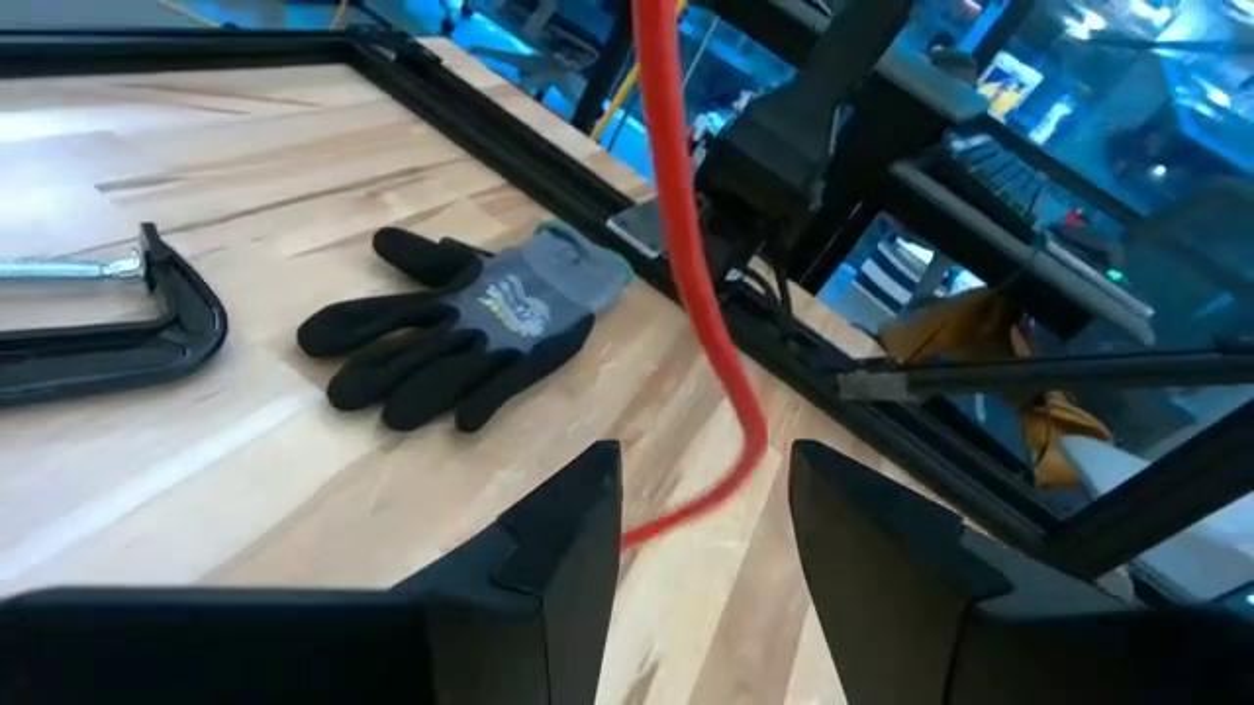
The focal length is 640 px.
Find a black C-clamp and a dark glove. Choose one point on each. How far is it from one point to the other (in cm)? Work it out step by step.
Black C-clamp: at (75, 361), depth: about 24.9 cm
Dark glove: at (455, 343), depth: about 34.1 cm
Offset across the image: about 12.6 cm
Depth offset = 34.1 - 24.9 = 9.2 cm
Straight-line distance = sqrt(offset across the image^2 + depth offset^2) = sqrt(12.6^2 + 9.2^2) = 15.6 cm
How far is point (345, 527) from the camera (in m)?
0.26
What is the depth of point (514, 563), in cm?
6.5
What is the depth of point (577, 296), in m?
0.43
